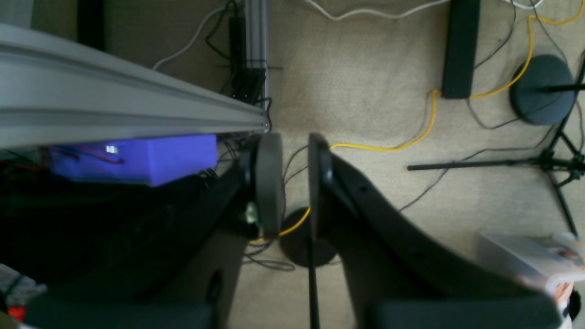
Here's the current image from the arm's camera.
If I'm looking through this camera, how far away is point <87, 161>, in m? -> 0.207
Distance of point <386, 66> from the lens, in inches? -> 31.0
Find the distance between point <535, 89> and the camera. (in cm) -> 77.5
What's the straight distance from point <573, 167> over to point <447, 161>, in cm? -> 36.1
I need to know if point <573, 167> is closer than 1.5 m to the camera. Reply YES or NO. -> YES
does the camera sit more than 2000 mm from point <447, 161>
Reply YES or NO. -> NO
